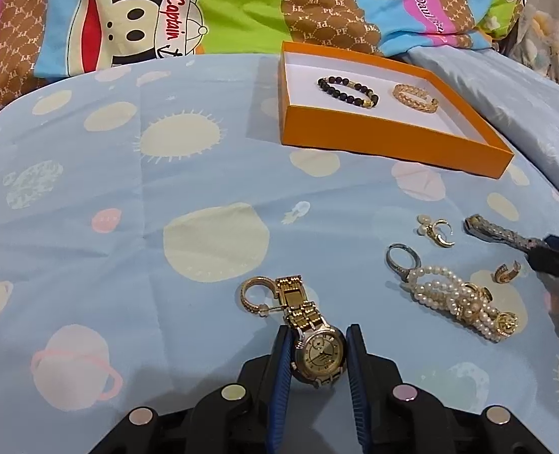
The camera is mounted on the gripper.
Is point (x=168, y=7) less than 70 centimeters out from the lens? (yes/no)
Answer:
Yes.
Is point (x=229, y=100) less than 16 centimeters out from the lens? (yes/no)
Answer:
No.
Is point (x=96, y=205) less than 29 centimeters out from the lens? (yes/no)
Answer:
Yes.
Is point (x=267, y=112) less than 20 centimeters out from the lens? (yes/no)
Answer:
No.
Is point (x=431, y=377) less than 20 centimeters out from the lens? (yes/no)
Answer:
Yes.
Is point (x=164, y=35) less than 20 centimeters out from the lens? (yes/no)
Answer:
No.
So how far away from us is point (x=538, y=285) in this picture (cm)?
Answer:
15.5 centimeters.
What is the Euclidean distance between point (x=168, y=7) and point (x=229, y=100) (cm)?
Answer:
27.0 centimeters.
